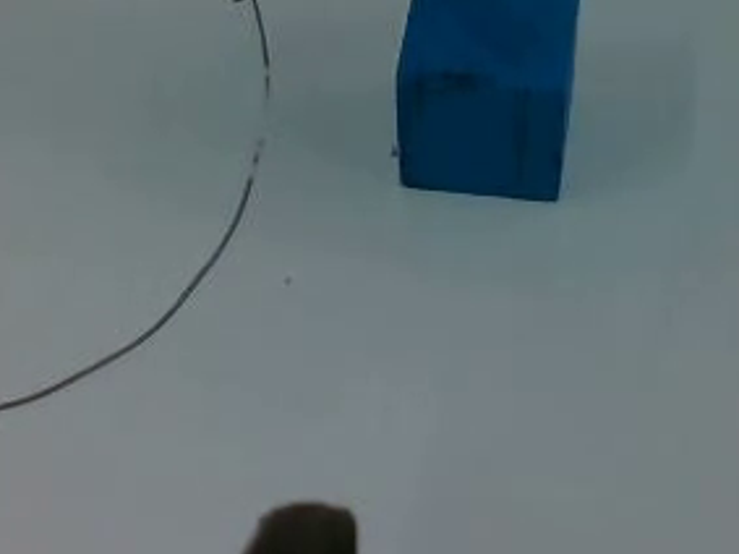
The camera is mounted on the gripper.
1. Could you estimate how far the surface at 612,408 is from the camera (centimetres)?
42.9 centimetres
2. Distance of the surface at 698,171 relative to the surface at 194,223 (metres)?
0.153 metres
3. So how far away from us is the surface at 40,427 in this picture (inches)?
17.3 inches
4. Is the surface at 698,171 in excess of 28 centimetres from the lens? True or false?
true
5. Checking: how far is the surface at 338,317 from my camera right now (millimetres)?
454 millimetres
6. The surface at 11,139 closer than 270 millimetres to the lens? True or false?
false
